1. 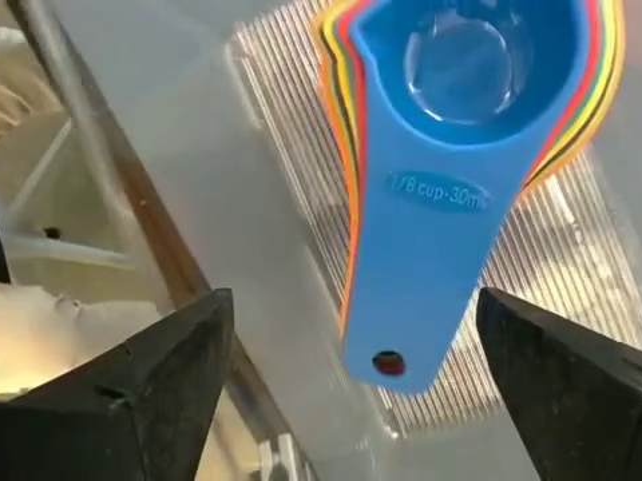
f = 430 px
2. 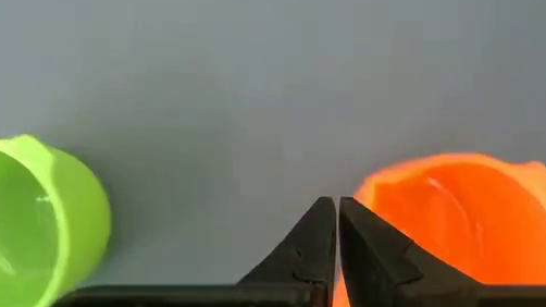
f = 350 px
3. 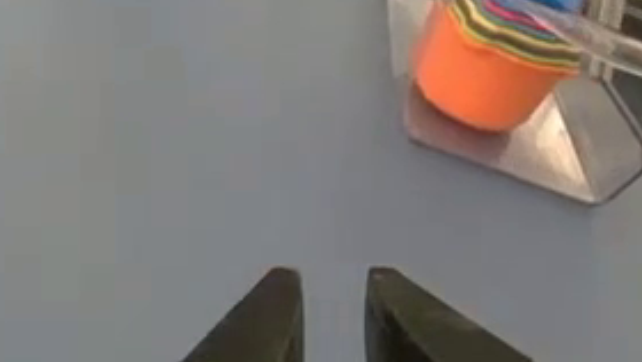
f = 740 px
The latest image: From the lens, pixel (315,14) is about 46.8 cm away.
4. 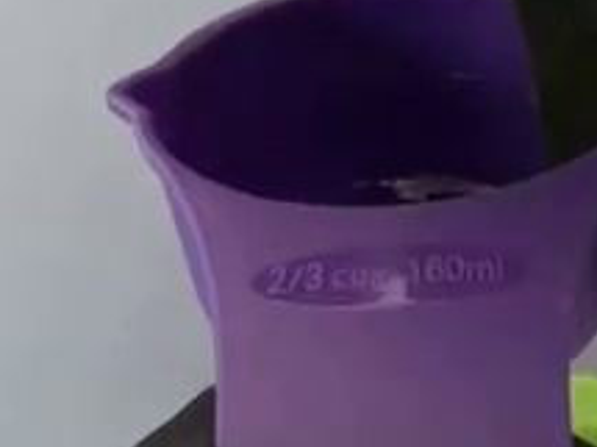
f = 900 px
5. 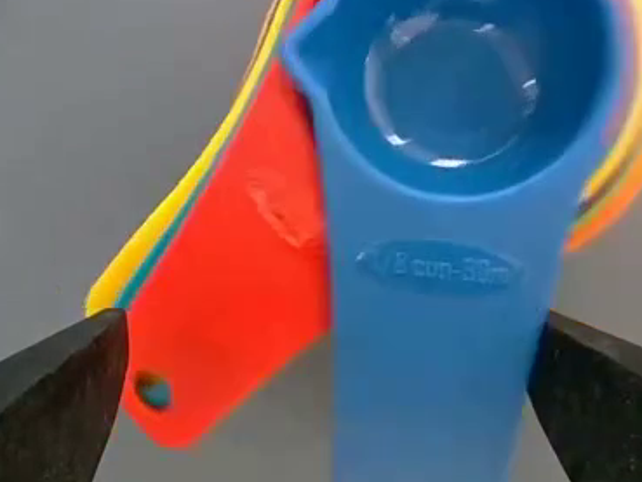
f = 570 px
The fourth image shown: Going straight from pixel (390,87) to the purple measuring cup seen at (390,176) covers 1.5 cm.
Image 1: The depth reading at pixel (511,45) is 9.4 cm.
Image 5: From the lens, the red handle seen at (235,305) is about 10.0 cm away.
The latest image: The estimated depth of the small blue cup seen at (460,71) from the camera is 9.8 cm.
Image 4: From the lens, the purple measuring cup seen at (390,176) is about 14.9 cm away.
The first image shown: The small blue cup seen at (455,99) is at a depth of 9.8 cm.
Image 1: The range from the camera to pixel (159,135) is 18.1 cm.
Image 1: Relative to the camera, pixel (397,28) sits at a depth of 9.4 cm.
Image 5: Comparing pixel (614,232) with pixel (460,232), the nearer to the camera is pixel (460,232).
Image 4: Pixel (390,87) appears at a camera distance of 14.2 cm.
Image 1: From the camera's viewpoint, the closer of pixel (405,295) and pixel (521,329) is pixel (521,329).
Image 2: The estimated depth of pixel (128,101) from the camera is 18.8 cm.
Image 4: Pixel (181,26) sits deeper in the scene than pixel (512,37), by 20.4 cm.
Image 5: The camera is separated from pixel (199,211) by 9.6 cm.
